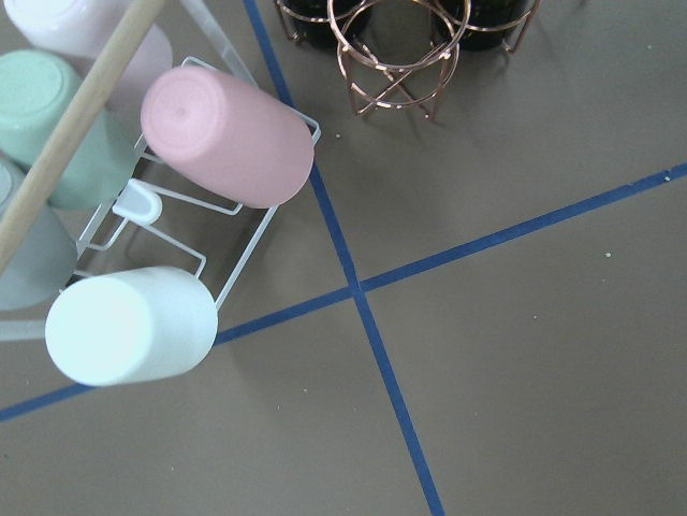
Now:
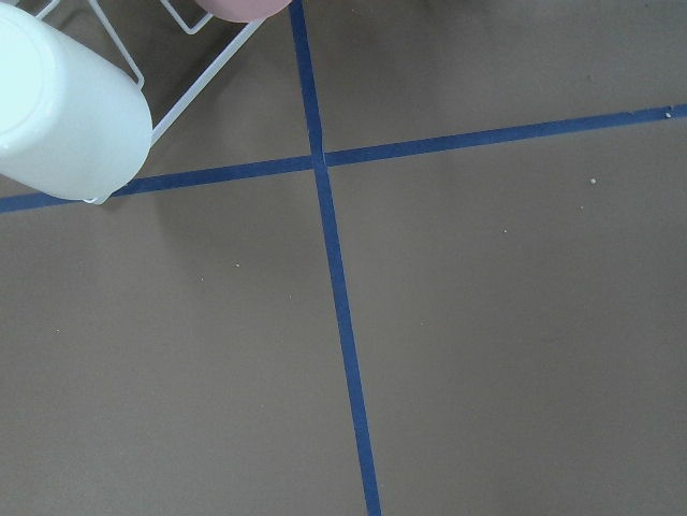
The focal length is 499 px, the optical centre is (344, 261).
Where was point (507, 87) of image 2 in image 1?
[506, 190]
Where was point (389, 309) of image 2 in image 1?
[442, 406]
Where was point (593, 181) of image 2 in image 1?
[608, 254]
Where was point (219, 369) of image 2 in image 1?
[306, 484]
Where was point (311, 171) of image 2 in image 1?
[351, 299]
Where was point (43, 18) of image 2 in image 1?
[125, 225]
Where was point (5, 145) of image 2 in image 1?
[119, 375]
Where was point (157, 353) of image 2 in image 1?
[253, 478]
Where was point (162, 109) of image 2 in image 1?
[223, 275]
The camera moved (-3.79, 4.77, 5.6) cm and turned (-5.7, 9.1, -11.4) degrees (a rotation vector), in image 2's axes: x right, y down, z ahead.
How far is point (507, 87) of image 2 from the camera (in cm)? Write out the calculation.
In image 1: (506, 190)
Lens distortion: small
Without the rotation = (506, 190) rotated by (5.7, -9.1, 11.4) degrees = (440, 168)
Parallax in y = 168 - 87 = 81 px
Pixels from centre = 168 - 261 = -93 px
Depth = (focal length * move down - pixels from centre * move ahead) / parallax = (499 * 4.77 - (-93) * 5.6) / 81 = (2380.23 - (-520.8)) / 81 = 2901.03 / 81 = 35.8 cm
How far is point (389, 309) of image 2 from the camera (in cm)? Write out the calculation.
In image 1: (442, 406)
Lens distortion: small
Without the rotation = (442, 406) rotated by (5.7, -9.1, 11.4) degrees = (336, 360)
Parallax in x = 336 - 389 = -53 px
Pixels from centre = 336 - 344 = -8 px
Depth = (focal length * move right - pixels from centre * move ahead) / parallax = (499 * (-3.79) - (-8) * 5.6) / (-53) = (-1891.21 - (-44.8)) / (-53) = -1846.41 / (-53) = 34.8 cm
